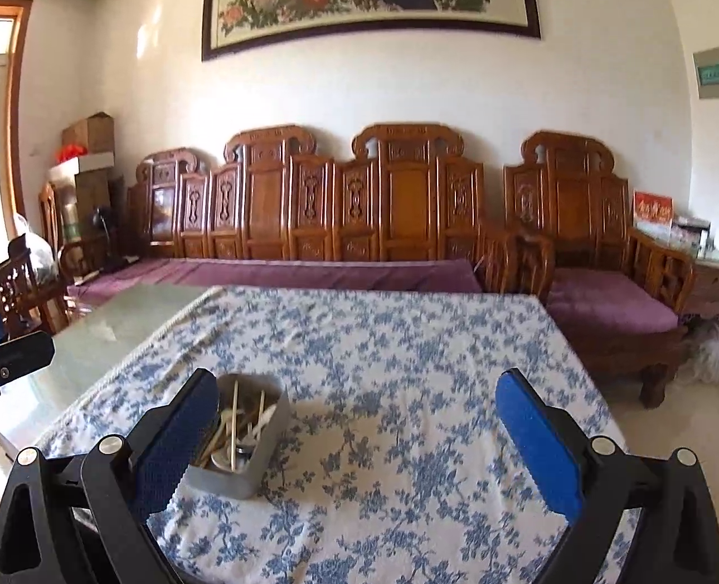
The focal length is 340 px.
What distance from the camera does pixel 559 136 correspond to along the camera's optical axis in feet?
4.300

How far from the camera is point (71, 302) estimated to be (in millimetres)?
1418

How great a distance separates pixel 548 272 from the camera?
3.066ft

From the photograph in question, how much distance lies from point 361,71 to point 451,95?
1.478ft

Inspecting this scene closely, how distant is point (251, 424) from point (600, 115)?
75.36 inches

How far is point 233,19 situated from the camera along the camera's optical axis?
1.355 metres

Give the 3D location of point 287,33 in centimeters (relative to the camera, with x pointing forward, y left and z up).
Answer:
(136.6, 36.7, 132.2)

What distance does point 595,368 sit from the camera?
96.6 cm

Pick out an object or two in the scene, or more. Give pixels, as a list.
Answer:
- tin (242, 465)

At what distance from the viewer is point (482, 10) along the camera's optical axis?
1.161 m

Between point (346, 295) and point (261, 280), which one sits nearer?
point (346, 295)

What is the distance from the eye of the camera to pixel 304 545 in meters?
0.310

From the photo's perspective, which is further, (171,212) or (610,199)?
(171,212)

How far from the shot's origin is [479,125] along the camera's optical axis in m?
1.415

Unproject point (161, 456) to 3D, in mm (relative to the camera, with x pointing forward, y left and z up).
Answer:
(70, 50, -43)

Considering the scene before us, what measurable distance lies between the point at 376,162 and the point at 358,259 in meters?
0.466

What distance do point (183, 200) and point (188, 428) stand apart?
78.70 inches
